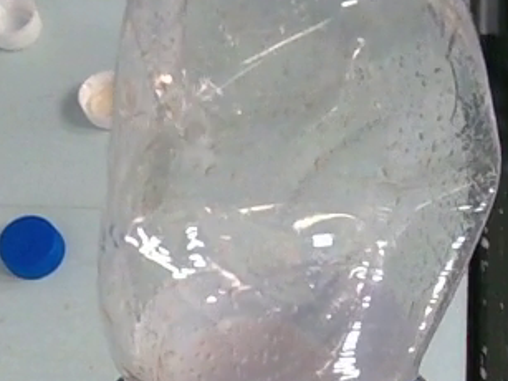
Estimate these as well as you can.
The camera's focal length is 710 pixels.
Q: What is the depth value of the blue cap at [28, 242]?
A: 348 mm
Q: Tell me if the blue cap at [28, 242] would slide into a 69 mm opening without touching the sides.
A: Yes
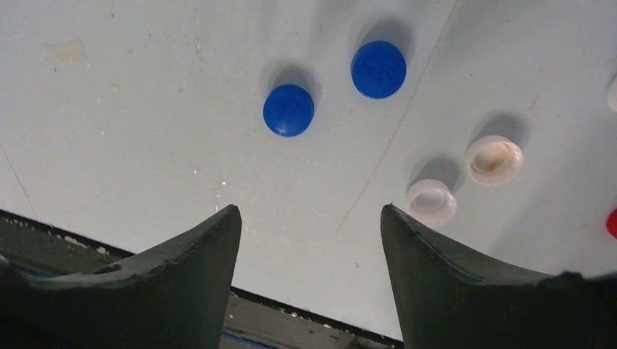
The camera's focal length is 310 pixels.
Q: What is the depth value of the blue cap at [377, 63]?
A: 168 mm
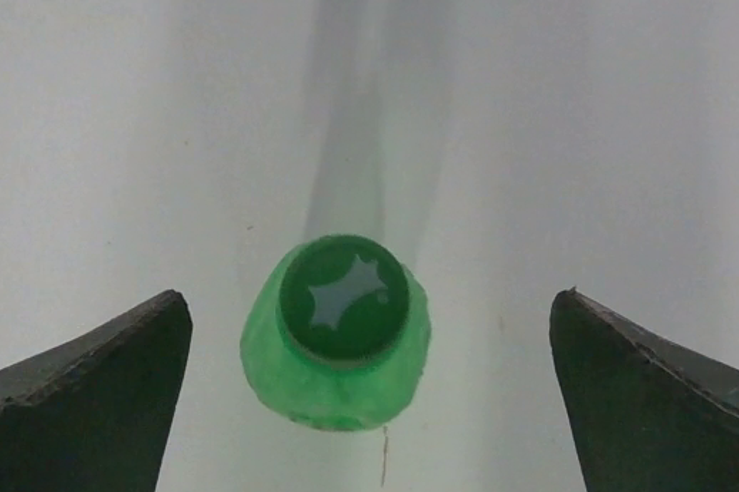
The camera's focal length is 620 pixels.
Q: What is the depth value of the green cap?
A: 133 mm
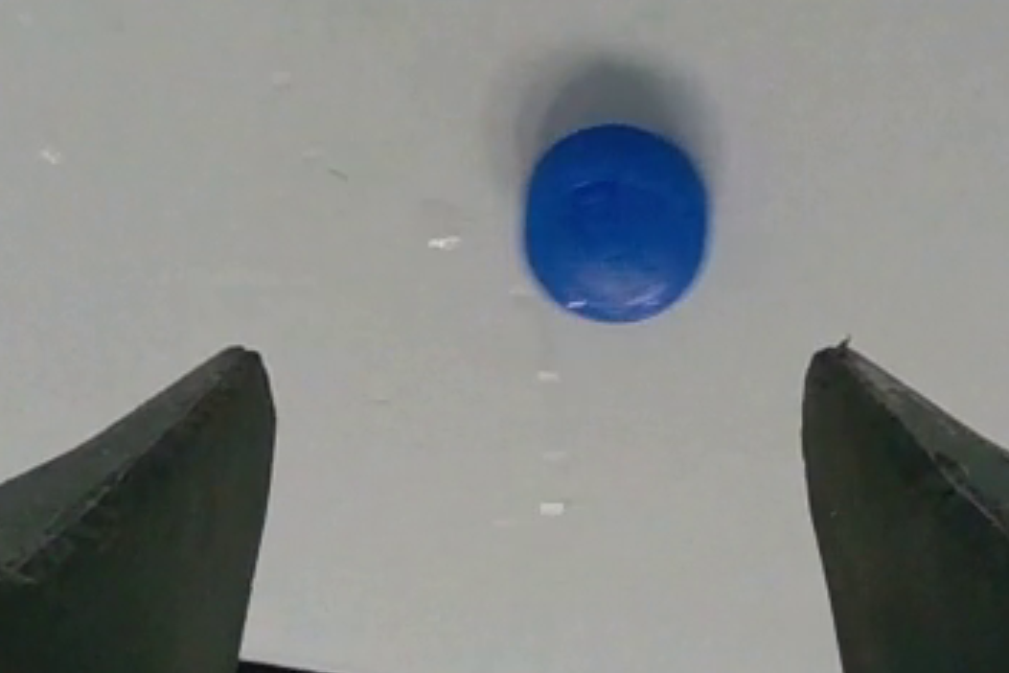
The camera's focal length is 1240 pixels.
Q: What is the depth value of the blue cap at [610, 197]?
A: 188 mm
